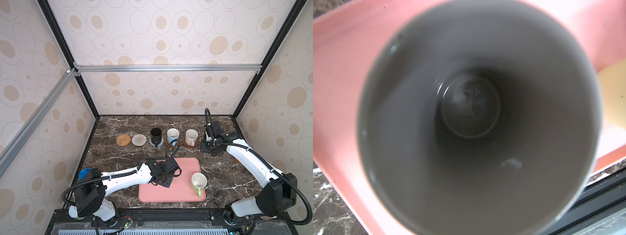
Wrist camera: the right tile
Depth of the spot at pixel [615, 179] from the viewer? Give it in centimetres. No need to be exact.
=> 18
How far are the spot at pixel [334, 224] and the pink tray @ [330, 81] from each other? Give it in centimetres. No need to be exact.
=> 17
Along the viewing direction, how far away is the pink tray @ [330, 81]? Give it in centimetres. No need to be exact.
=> 14
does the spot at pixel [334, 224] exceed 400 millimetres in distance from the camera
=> no
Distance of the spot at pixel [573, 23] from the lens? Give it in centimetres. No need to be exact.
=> 14
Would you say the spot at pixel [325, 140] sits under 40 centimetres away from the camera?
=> yes
